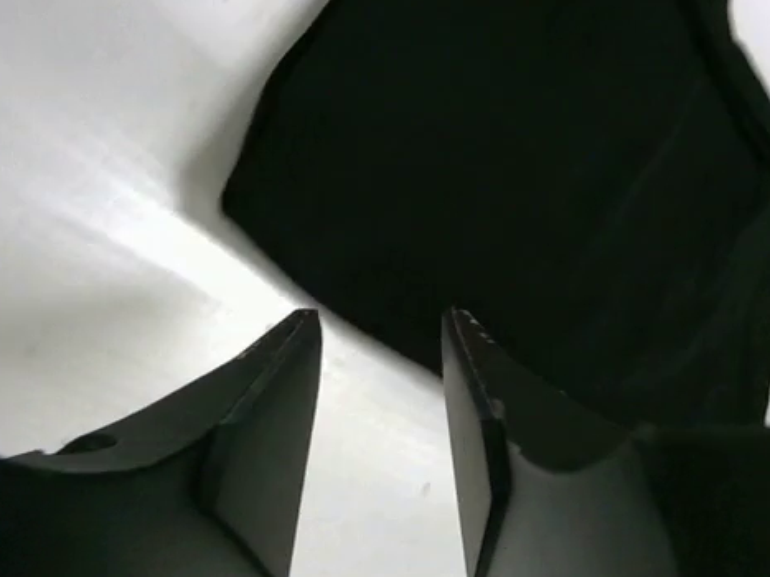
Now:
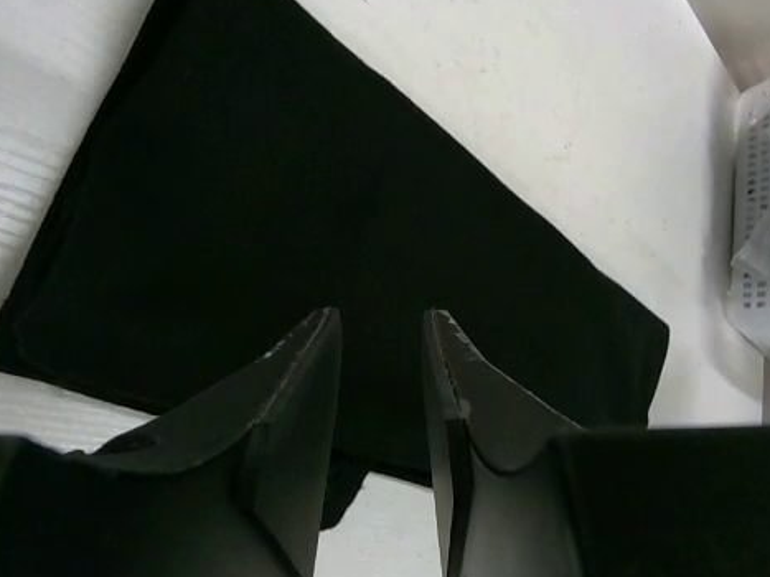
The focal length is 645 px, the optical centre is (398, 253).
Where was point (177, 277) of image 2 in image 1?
hidden
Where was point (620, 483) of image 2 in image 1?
on the gripper
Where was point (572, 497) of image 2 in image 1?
on the gripper
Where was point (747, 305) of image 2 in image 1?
out of view
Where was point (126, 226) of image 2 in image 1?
hidden
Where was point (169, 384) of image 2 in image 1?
hidden
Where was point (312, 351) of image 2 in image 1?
on the gripper
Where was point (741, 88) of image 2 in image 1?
out of view
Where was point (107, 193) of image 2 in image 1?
hidden
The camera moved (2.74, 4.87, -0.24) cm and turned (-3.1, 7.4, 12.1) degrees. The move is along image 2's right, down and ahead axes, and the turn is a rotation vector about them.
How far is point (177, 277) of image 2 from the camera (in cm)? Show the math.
Match in image 1: hidden, so can't triangulate
Estimated depth ≈ 21.4 cm
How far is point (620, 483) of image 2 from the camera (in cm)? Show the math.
Match in image 1: it moves with the camera, so can't triangulate
Estimated depth ≈ 3.2 cm
